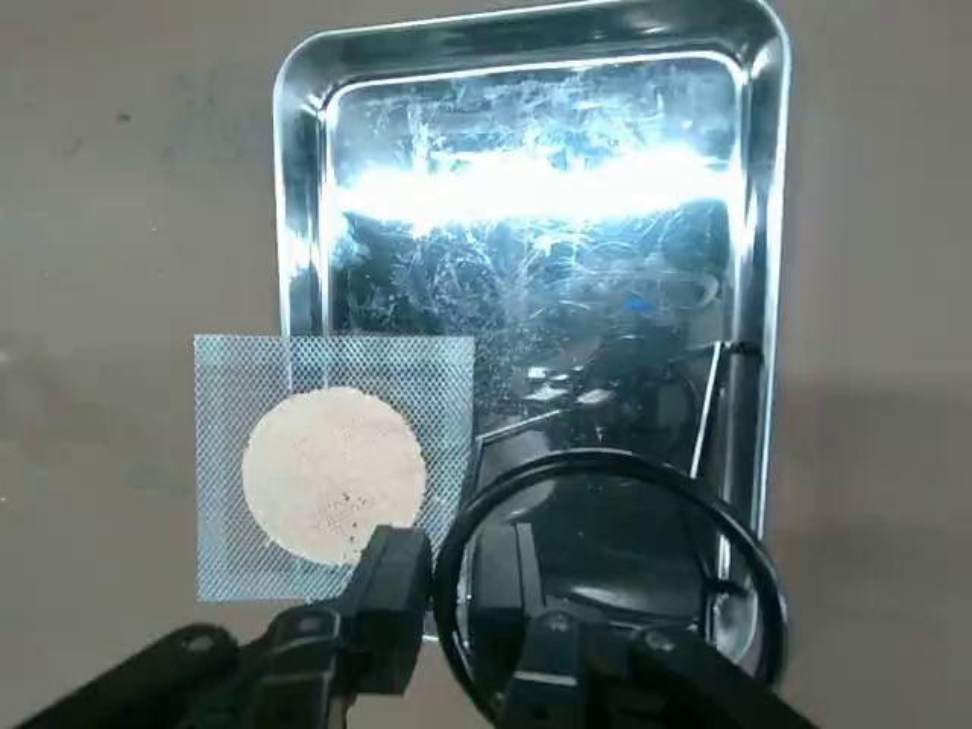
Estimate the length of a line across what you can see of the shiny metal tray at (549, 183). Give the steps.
Physical size ~ 20.4 cm
Opposite edges: (279, 242), (778, 266)
Apparent size = sqrt((778 - 279)**2 + (266 - 242)**2) = 500 px
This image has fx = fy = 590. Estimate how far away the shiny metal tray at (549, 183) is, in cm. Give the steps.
Distance = focal length * physical size / apparent size = 590 * 20.4 / 500 = 24.1 cm
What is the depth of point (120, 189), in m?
0.302
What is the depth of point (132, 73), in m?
0.291
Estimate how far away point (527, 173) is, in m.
0.247
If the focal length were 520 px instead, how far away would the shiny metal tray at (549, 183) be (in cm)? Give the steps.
Distance = focal length * physical size / apparent size = 520 * 20.4 / 500 = 21.2 cm
